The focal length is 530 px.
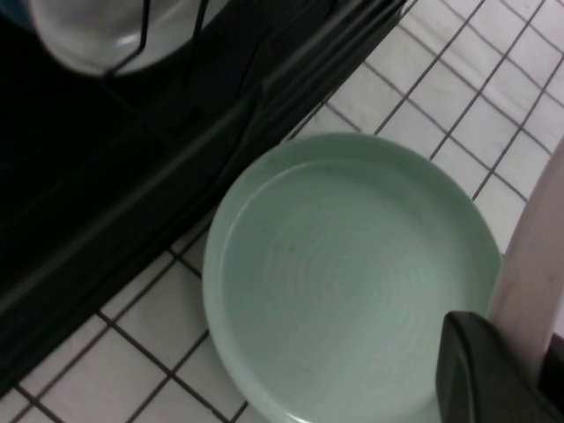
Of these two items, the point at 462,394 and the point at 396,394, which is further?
the point at 396,394

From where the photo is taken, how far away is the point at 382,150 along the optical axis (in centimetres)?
39.4

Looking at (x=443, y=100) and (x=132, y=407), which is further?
(x=443, y=100)

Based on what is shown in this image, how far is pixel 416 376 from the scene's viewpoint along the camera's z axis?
1.167 feet

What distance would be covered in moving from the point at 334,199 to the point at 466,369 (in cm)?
29.4

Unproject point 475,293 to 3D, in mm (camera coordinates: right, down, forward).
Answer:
(136, 55, 383)

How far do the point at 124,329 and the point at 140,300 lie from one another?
0.065 feet

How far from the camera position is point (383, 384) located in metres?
0.349

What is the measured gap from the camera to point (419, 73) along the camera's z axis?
479 millimetres

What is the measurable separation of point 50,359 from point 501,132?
0.406 m

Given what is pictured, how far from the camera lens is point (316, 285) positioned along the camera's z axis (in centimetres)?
36.0

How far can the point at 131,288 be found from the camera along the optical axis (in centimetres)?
33.8

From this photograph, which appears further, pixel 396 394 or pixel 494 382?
pixel 396 394

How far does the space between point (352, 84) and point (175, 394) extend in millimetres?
279

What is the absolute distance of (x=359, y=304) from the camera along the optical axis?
0.364m

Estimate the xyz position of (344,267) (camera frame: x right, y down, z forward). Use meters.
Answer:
(0.041, 0.035, 0.370)

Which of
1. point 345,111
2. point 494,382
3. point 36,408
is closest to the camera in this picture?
point 494,382

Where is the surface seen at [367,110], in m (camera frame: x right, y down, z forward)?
(0.069, -0.088, 0.444)

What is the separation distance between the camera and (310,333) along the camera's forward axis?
1.141 ft

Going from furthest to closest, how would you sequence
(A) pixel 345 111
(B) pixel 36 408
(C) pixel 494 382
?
(A) pixel 345 111 → (B) pixel 36 408 → (C) pixel 494 382

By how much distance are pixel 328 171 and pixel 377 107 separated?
0.096m

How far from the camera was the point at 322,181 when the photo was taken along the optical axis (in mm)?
386

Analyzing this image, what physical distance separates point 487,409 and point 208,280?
0.870 ft
